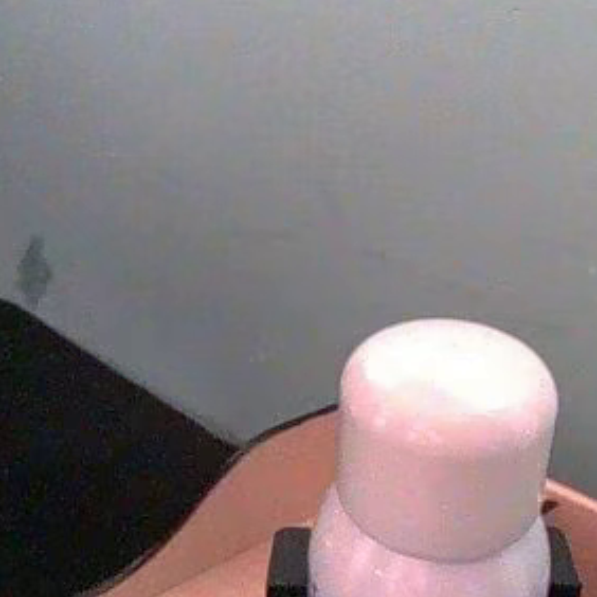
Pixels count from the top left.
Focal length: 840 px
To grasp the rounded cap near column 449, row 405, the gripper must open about 3.1 cm.
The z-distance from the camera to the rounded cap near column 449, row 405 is 11.6 cm.
